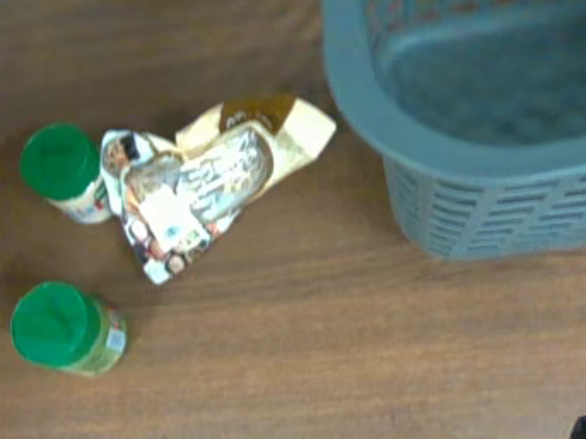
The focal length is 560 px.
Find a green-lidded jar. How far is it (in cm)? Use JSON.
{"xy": [67, 328], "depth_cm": 43.6}
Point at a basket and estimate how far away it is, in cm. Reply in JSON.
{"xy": [576, 87], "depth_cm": 48.7}
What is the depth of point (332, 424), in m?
0.461
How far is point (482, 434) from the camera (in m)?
0.439
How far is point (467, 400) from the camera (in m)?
0.449
